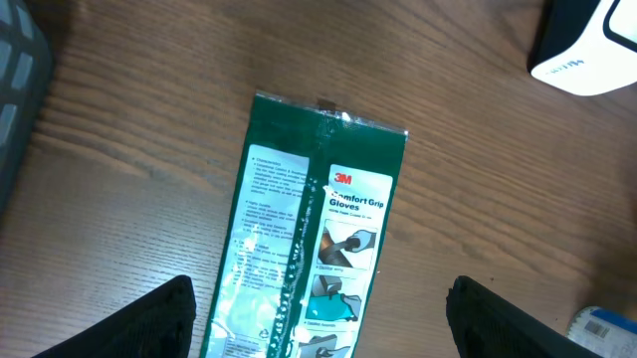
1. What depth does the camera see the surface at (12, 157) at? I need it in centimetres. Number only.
21.5
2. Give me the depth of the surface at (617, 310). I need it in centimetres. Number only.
39.1
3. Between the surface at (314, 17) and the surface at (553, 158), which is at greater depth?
surface at (553, 158)
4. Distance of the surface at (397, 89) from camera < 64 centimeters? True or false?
True
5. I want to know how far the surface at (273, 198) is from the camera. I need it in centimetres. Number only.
26.8
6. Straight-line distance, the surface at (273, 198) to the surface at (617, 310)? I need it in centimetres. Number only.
44.4
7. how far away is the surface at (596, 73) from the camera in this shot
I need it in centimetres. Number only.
30.5
